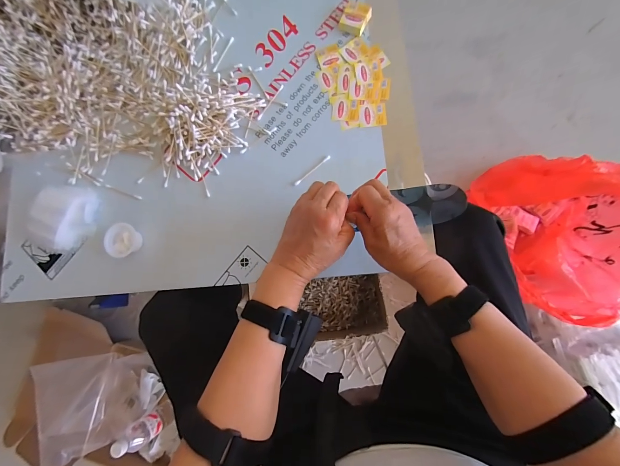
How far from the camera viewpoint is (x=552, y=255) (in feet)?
2.004

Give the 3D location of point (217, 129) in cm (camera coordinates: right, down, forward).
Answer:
(-14.8, -16.5, 44.5)

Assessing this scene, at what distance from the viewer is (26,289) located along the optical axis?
47.0 centimetres

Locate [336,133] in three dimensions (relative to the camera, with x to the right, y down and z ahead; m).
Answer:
(0.043, -0.163, 0.455)

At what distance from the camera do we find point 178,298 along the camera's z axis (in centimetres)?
45.4

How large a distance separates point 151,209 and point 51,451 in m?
0.826

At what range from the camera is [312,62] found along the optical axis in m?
0.476

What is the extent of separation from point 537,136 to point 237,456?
3.622 feet

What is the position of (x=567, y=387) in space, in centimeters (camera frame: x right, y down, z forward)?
(20.3, 12.1, 21.9)

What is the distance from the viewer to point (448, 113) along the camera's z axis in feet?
2.914

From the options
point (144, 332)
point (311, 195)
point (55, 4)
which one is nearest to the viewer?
point (311, 195)

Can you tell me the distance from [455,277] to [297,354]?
0.192m

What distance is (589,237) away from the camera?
680 millimetres

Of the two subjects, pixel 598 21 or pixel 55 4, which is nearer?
pixel 55 4

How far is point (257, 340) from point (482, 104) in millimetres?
978

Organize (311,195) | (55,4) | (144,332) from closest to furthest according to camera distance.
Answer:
1. (311,195)
2. (144,332)
3. (55,4)

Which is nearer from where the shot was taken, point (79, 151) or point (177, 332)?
point (177, 332)

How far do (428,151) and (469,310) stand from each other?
0.758 metres

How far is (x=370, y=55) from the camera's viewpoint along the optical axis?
466 mm

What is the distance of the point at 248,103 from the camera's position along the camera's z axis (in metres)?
0.474

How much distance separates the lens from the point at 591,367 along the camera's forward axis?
0.562 m

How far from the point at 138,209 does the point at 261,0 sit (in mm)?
434
